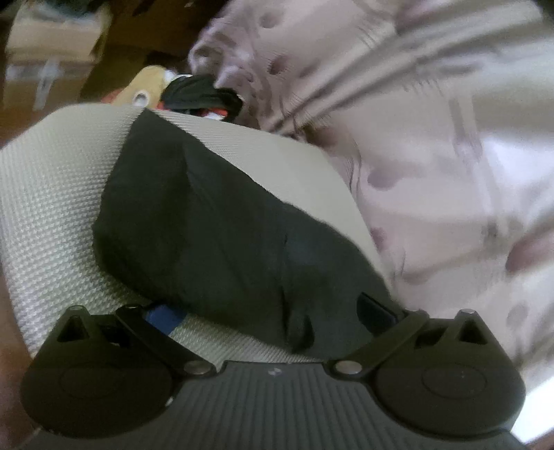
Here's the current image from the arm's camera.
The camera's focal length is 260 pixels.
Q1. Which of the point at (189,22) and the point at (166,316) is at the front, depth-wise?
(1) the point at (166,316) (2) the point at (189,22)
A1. 1

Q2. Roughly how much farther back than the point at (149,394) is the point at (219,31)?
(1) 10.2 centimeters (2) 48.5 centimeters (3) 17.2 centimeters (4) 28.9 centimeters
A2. 2

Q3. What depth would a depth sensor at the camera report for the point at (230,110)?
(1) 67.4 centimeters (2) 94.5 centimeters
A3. 1

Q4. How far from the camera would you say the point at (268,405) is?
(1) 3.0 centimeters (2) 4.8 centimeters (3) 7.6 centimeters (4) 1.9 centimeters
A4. 2

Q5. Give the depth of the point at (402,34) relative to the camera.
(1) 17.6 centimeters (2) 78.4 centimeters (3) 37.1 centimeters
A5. 3

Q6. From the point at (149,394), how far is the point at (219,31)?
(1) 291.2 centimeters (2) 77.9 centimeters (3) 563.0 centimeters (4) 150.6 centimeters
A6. 2

